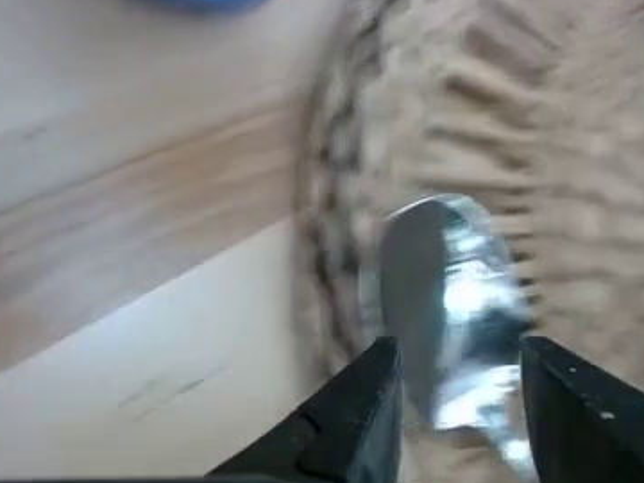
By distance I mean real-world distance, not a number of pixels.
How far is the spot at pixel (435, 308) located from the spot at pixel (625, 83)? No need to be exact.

12cm

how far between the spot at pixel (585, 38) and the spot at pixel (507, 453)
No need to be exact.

14cm

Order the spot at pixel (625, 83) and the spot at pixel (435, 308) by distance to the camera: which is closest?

The spot at pixel (435, 308)

